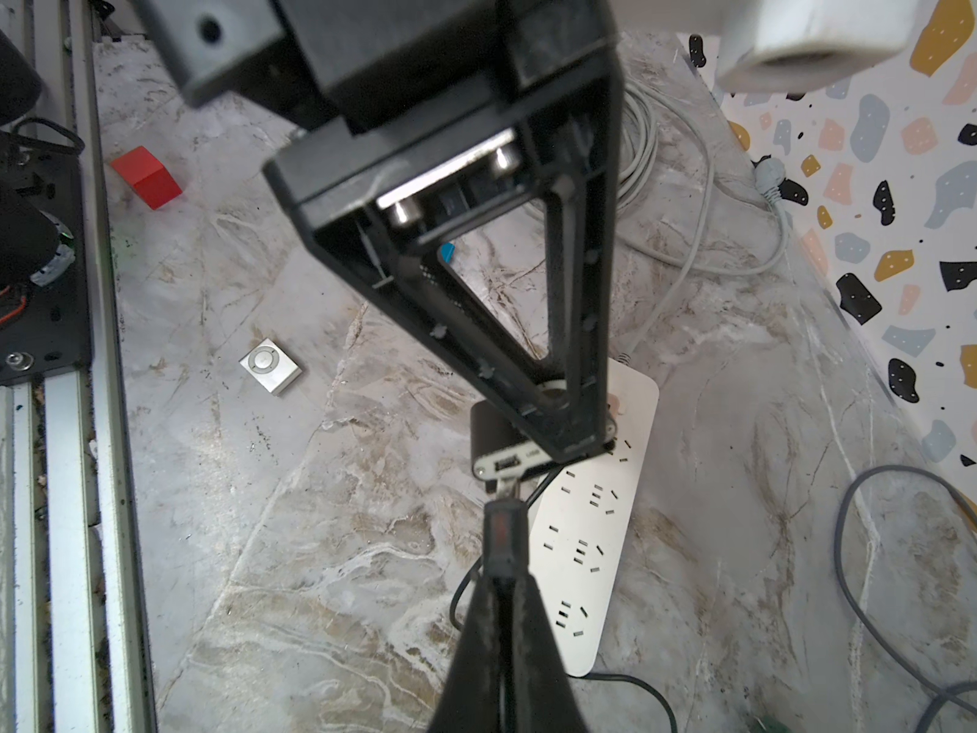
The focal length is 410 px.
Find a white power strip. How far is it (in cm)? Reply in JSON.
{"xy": [582, 510], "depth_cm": 32.5}
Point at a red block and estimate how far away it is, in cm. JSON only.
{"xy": [138, 164], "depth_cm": 35.2}
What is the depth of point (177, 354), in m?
0.34
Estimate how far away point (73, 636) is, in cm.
26.7
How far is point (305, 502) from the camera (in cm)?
31.7
